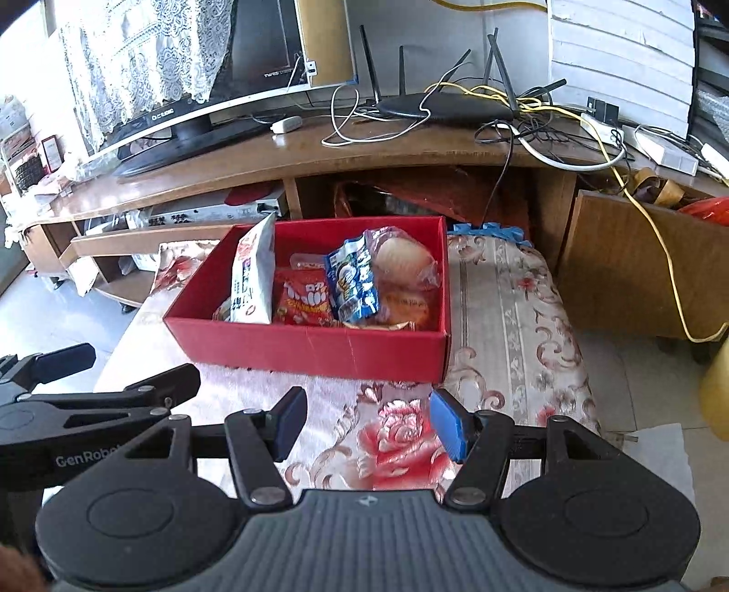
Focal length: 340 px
Input: Need to know the nearer one: the red box @ 315,351 or the bun @ 403,260.
Output: red box
Input: Check whether the brown cabinet @ 638,264 lies at a greater depth than the white packet @ 253,278.
Output: yes
Input: Say the depth of the blue packet @ 353,283. (in centimetres) A rough figure will do. Just the number.
Output: 32
Input: In terms of distance from the camera, by what margin does the point at 156,190 exceed the cloth-covered seat @ 515,319 in centimetres? A rough figure will do. Just the number.
Output: 12
Input: farther from camera: the red packet @ 303,301 or the point at 322,159?
Output: point at 322,159
Input: In this picture, how far from the camera is the point at 647,427 in centimetres? A rough figure will do. Just the number.
Output: 45
Input: Camera distance of the point at 192,339 in centimetres? A rough figure will do. Just the number.
Output: 32
Input: Find the distance between the point at 304,187 and the camera. (in centimetres) A rough figure will do. Just the number.
Output: 48
